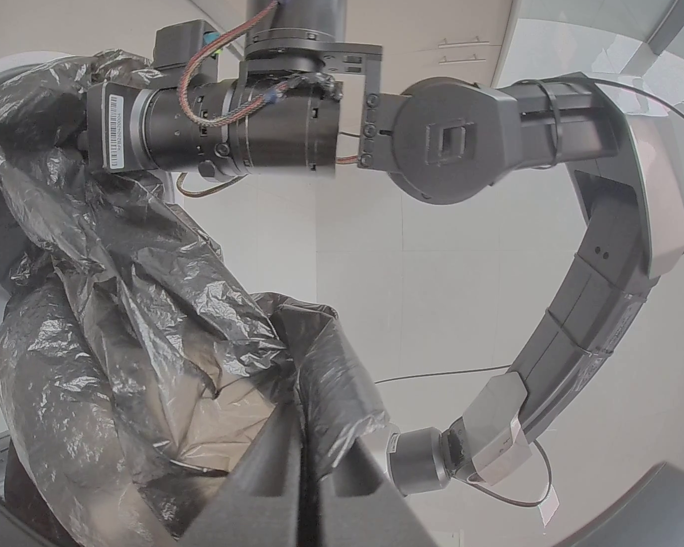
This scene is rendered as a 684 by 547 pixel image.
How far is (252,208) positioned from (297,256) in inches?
13.16

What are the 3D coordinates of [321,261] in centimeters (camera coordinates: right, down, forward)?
(-9.1, -5.5, 118.5)

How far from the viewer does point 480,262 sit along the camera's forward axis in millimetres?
982

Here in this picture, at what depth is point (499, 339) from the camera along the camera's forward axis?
3.172 ft

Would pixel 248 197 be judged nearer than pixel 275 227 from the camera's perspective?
Yes

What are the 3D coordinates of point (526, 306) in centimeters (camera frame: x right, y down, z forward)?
(74.2, 13.3, 92.9)

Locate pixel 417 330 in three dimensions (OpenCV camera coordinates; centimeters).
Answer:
(32.0, 23.6, 106.7)

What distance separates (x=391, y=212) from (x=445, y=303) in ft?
1.44

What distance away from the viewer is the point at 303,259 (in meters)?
1.08

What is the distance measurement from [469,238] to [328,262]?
60.9cm

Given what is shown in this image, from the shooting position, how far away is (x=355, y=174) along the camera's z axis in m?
1.12

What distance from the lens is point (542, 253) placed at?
0.90m

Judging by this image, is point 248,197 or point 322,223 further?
point 322,223

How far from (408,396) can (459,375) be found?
0.24m

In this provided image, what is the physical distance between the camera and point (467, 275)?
1.00 meters

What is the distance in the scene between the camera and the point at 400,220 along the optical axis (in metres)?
1.07

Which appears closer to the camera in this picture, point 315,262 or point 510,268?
point 510,268

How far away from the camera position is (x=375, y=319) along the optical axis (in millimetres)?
1120

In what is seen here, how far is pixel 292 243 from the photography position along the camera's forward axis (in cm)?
98.7

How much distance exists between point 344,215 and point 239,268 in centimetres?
59.7

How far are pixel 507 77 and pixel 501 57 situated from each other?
408 millimetres
